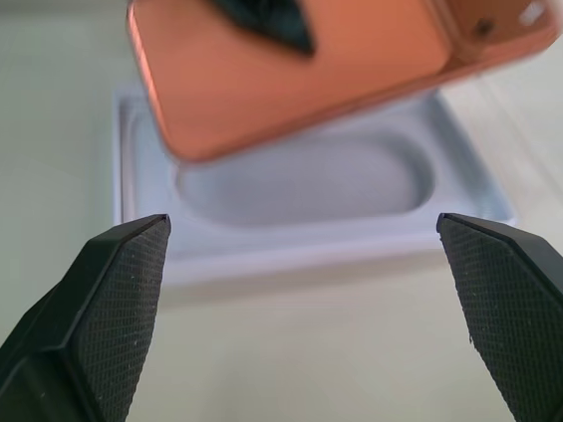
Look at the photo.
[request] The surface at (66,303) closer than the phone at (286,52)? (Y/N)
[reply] Y
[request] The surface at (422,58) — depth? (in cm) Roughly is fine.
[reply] 16 cm
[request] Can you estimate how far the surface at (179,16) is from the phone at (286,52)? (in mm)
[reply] 46 mm
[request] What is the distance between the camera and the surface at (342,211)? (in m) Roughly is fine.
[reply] 0.19 m
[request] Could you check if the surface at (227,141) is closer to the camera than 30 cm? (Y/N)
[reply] Y
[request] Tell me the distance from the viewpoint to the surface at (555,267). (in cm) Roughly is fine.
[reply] 7 cm
